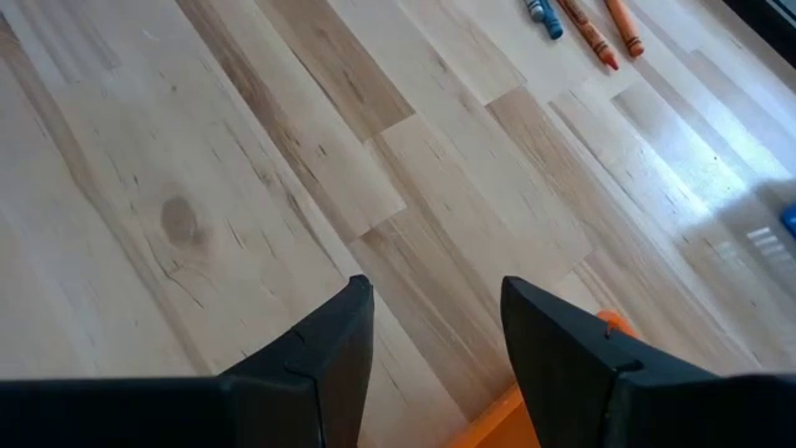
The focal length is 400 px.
finger-to-orange crayon @ (595, 41) gap: 11.3 inches
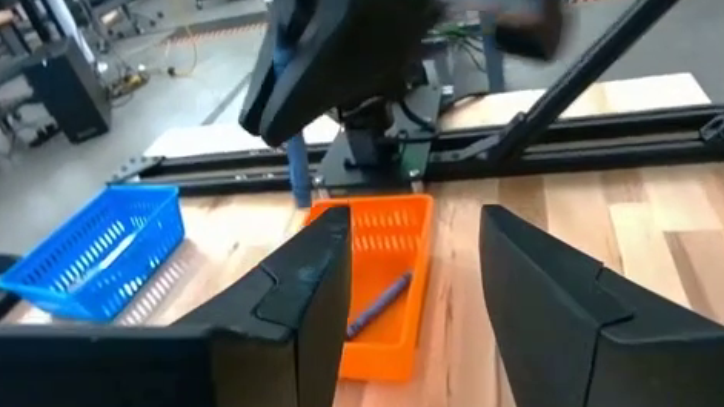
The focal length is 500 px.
finger-to-blue crayon @ (363, 317) gap: 12.1 inches
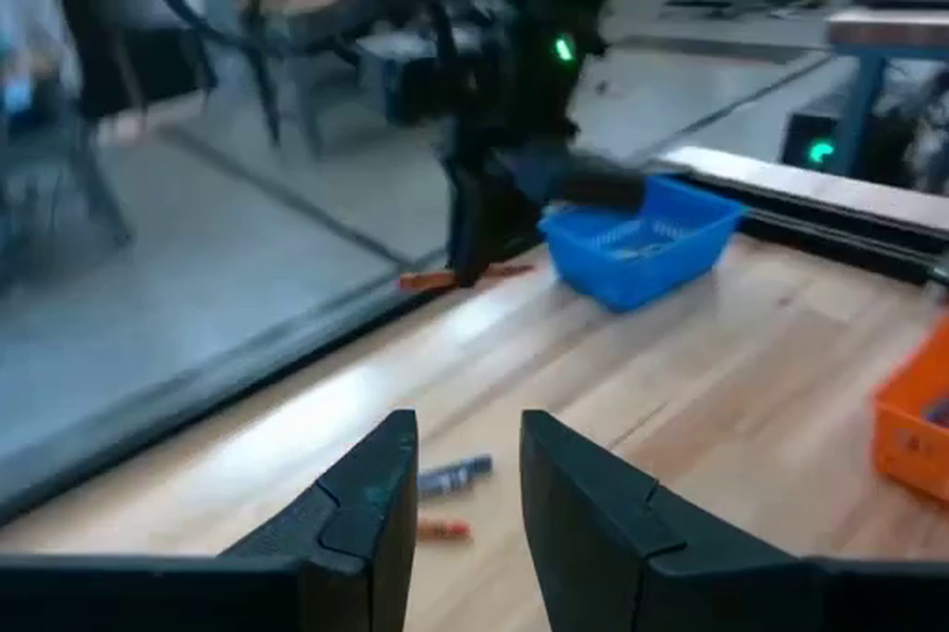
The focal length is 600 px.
finger-to-basket @ (948, 462) gap: 13.7 inches
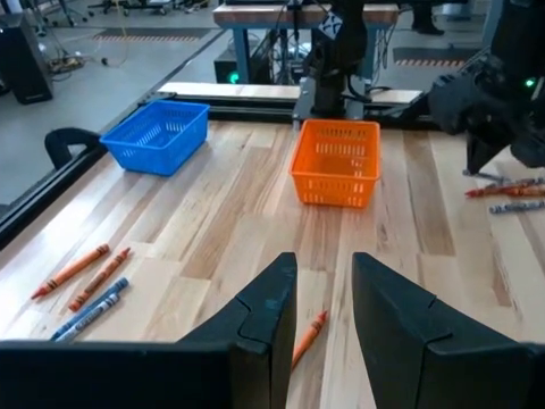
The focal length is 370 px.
finger-to-orange crayon @ (76, 267) gap: 15.8 inches
